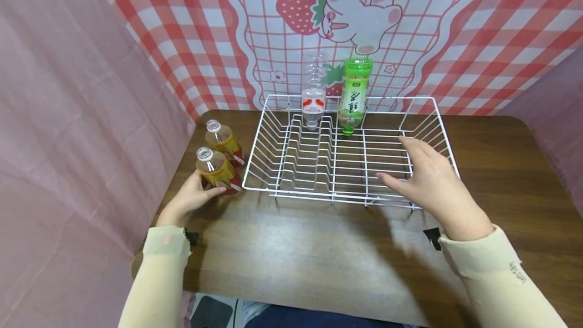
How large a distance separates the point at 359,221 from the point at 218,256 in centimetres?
34.2

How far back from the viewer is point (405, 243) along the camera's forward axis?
1.623 ft

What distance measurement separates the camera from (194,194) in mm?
468

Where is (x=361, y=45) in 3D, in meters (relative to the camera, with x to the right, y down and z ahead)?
(0.175, -0.304, 0.516)

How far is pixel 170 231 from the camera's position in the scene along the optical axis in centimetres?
42.4

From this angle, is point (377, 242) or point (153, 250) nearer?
point (153, 250)

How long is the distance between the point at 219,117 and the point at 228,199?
349 mm

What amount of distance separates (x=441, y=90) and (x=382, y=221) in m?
0.432

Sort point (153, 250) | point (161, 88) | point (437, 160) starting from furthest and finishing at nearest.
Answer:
point (161, 88) → point (153, 250) → point (437, 160)

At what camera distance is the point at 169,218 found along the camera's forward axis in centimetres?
44.2

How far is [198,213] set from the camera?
0.573m

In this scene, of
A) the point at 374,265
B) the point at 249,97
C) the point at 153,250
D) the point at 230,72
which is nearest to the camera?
the point at 153,250

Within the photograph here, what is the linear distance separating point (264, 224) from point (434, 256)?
382mm

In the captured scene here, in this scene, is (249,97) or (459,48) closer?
(459,48)

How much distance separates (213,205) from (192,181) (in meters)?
0.123

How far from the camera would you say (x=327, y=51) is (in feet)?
1.743

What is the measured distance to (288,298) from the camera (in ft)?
1.497

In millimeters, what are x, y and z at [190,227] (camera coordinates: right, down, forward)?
(-243, 179, 557)

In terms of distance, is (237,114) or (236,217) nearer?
(236,217)

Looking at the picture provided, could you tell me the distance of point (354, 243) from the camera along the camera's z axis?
502 millimetres

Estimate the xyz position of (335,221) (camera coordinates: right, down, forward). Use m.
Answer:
(0.119, 0.156, 0.533)

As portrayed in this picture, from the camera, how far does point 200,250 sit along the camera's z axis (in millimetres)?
516

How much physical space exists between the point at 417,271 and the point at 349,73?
0.504 meters
